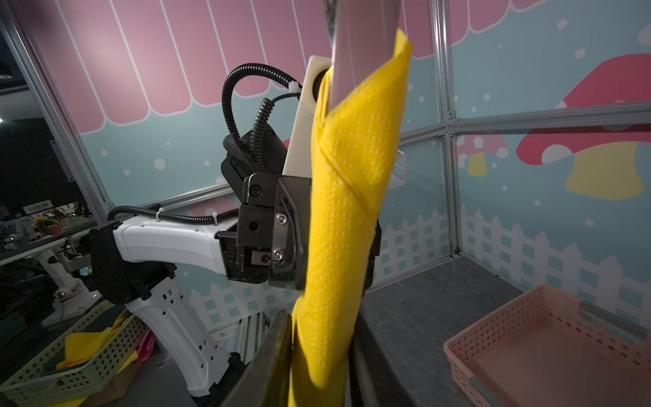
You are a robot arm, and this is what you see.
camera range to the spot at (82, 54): 534 millimeters
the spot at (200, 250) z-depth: 282 millimeters
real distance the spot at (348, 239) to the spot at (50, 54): 839 millimeters
